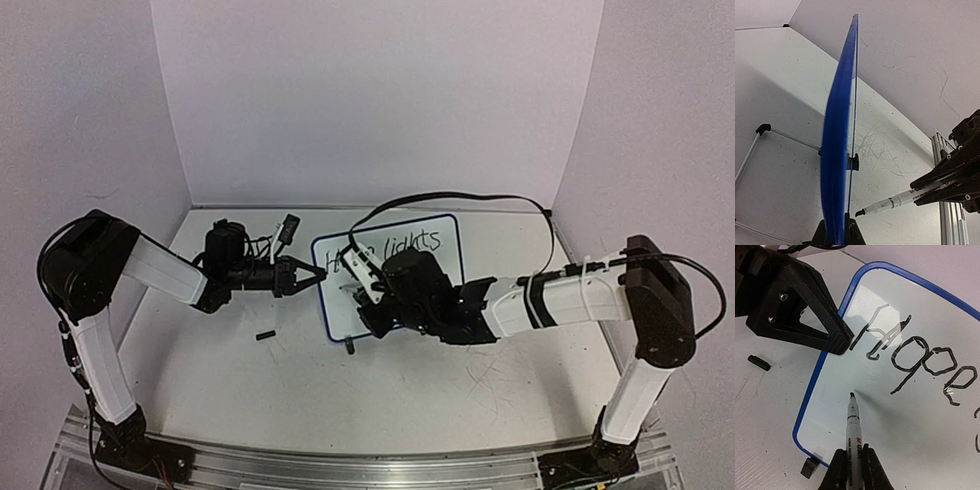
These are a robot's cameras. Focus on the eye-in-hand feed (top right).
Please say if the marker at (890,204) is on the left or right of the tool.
right
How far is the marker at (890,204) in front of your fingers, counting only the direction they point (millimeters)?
34
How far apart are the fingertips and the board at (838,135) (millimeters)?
64
